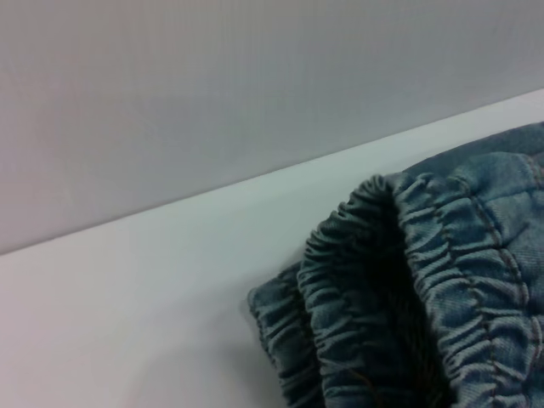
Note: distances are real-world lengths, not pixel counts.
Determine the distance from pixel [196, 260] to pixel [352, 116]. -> 12.5cm.
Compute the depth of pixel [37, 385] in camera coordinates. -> 23.3cm.
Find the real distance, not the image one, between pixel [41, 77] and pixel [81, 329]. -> 11.8cm.
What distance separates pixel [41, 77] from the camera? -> 21.8cm.
